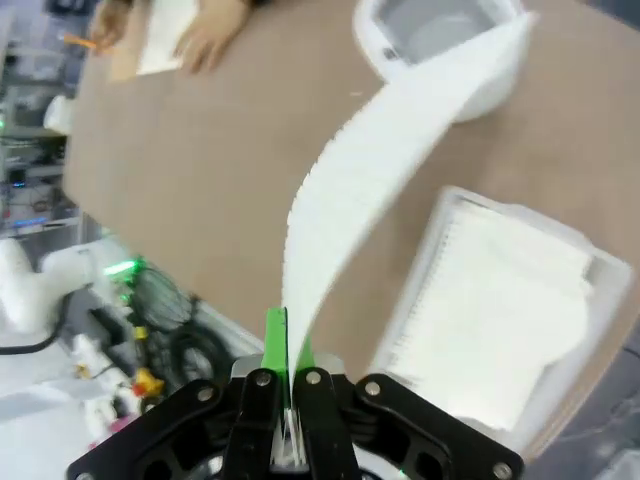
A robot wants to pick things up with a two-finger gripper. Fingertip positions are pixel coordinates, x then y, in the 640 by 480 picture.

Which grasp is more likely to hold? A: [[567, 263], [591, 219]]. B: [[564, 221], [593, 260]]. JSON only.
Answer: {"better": "A", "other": "slips"}

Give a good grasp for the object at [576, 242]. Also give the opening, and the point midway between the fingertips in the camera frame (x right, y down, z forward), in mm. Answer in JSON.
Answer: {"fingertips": [[560, 260], [596, 220]], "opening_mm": 61, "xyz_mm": [276, -8, 321]}

